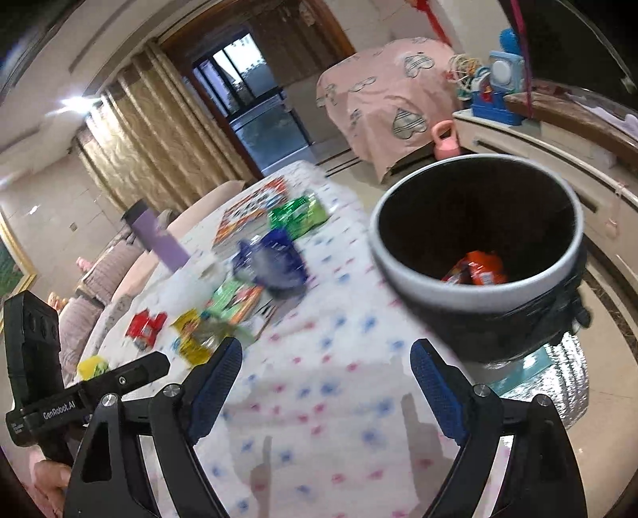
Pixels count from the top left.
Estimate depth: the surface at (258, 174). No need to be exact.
Approx. 2272 millimetres.
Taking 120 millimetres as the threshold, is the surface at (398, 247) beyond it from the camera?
Yep.
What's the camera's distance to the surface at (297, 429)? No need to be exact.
Approx. 146 millimetres.
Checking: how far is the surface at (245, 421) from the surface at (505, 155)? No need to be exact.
Approx. 366 millimetres.
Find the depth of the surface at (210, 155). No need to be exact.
Approx. 1925 millimetres.
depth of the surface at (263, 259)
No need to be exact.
Approx. 227 millimetres.
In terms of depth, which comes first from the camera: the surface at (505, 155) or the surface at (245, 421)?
The surface at (245, 421).
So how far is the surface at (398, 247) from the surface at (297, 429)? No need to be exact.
Approx. 194 millimetres.
